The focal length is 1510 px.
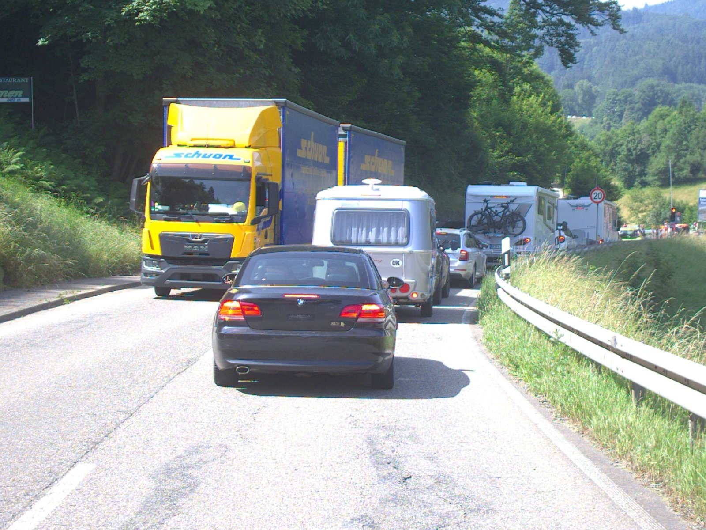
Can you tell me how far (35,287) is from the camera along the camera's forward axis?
1151 inches

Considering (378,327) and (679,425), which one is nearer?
(679,425)

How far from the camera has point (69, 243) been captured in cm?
3247

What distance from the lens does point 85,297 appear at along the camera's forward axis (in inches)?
1117

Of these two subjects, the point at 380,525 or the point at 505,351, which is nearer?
the point at 380,525

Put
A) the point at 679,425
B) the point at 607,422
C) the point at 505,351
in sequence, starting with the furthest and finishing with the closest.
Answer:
1. the point at 505,351
2. the point at 607,422
3. the point at 679,425

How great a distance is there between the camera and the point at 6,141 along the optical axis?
41.0 meters

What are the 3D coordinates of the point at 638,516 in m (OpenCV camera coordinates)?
(1.56, 1.37, 8.29)

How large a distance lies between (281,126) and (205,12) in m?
14.5

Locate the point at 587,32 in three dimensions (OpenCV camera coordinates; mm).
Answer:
(12218, -12040, 79018)

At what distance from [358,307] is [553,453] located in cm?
341

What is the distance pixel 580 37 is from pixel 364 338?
224 feet

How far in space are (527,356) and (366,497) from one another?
8.30 m

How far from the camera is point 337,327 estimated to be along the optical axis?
13.6 m

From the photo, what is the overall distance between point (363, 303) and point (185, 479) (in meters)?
4.74

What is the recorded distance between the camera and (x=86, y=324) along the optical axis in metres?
22.4

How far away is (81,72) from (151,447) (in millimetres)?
39846

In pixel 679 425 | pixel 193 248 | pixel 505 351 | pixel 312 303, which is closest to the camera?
pixel 679 425

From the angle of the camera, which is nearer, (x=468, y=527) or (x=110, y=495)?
(x=468, y=527)

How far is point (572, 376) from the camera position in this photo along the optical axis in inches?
539

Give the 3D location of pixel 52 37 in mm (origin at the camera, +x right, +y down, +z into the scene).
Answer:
(-9370, -7031, 47052)

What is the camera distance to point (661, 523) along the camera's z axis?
26.7ft

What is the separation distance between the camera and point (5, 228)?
28.8 meters
